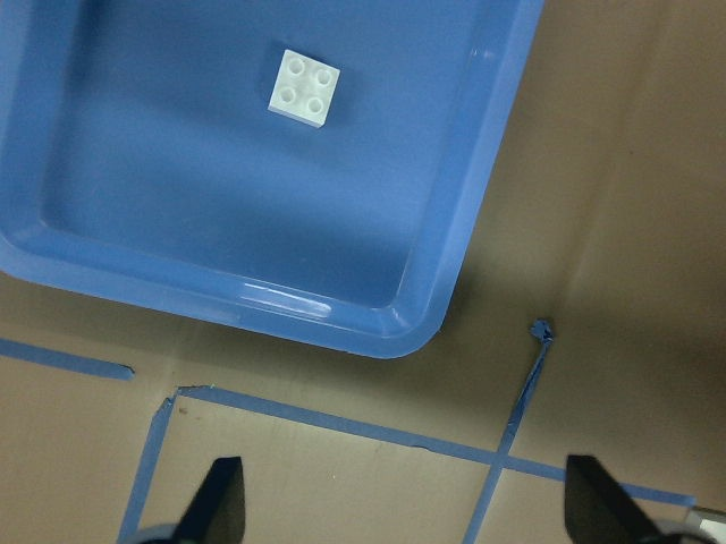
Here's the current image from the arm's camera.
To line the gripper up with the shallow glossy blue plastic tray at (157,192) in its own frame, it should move 0.132 metres left and 0.089 metres up.
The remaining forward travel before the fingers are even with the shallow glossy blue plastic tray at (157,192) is 0.151 metres.
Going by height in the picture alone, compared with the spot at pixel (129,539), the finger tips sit higher.
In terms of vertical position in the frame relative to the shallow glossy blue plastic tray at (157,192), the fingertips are further down.
